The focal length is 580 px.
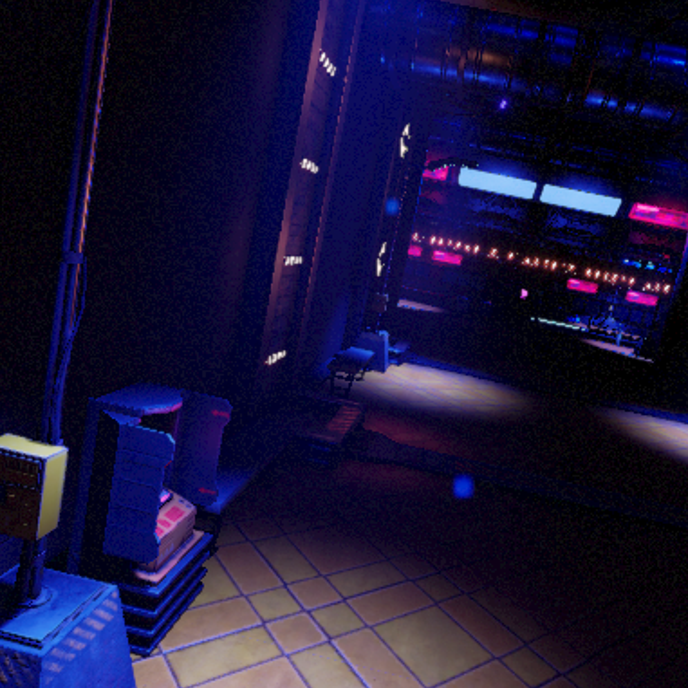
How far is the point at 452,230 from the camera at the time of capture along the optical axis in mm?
48530

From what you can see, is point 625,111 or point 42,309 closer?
point 42,309

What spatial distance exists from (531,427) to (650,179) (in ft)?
80.5

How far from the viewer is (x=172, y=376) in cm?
741

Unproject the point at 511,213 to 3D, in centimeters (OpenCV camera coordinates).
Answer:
(1041, -804, 3424)

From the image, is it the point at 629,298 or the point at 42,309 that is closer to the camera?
the point at 42,309

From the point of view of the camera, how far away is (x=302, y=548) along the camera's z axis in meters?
6.86

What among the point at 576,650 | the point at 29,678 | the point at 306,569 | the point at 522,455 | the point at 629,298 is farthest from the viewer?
the point at 629,298

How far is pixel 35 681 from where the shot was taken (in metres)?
3.54

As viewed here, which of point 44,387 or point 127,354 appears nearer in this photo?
point 44,387

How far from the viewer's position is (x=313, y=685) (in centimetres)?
488

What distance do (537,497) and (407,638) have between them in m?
4.53

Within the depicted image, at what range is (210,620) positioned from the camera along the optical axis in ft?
18.0

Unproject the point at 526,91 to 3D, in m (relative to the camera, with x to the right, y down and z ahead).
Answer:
(3.93, -5.44, 11.81)

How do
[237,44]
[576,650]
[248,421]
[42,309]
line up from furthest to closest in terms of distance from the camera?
[248,421], [237,44], [576,650], [42,309]

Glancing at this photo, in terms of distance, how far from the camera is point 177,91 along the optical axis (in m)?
6.03

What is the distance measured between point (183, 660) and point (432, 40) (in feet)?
39.0

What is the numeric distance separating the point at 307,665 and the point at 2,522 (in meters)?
2.82

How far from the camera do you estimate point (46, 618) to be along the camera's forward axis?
12.4 ft

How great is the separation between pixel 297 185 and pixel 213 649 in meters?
6.88

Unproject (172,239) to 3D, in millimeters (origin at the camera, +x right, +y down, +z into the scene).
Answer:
(-1834, -1163, 6628)

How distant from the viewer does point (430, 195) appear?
1386 inches

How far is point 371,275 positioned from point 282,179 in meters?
9.09
